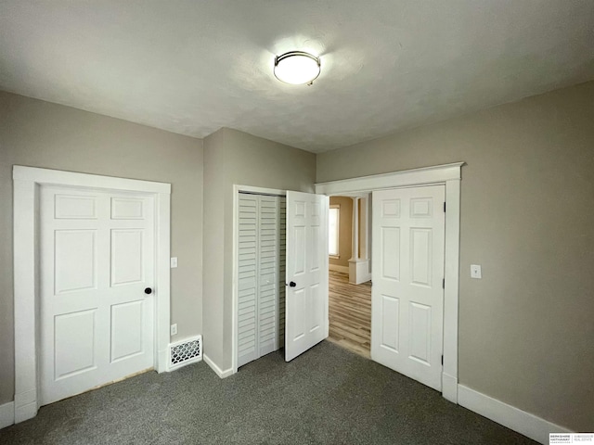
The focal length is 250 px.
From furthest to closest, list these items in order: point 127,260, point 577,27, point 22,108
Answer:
point 127,260
point 22,108
point 577,27

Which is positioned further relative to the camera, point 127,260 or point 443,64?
point 127,260

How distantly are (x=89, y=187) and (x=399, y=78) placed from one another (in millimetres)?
2638

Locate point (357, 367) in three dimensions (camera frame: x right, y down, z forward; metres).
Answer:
(0.66, 1.57, 2.71)

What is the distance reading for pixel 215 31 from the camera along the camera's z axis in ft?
4.08

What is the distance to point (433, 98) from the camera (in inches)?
74.7

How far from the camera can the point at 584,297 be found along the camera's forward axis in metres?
1.68

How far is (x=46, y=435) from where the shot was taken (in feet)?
5.89

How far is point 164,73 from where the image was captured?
160cm

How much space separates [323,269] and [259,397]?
1.59 metres

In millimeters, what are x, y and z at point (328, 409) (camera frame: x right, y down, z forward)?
(259, 1558, 2090)

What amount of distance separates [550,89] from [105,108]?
3410 mm

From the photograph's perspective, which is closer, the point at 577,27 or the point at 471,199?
the point at 577,27

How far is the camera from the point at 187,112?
2172mm

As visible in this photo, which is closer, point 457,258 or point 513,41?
point 513,41

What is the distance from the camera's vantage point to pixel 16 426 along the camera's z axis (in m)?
1.85

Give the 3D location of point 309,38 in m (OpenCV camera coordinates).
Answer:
(0.06, -0.94, 1.28)

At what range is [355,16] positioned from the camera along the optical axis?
114cm

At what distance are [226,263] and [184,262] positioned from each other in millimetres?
554

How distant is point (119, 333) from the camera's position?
246 centimetres

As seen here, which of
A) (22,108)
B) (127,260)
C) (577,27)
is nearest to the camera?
(577,27)

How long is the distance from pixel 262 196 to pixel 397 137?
1.57 m

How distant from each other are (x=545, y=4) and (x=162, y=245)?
309 centimetres
